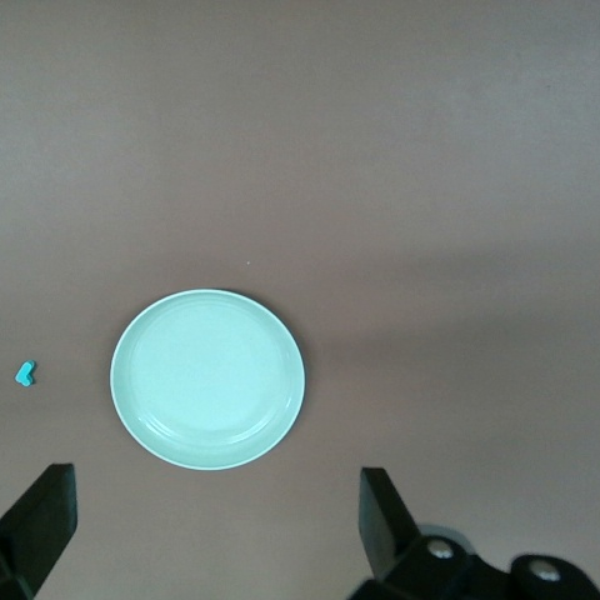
Relative to my fingers, the blue plate at (x=208, y=371) is on my left.
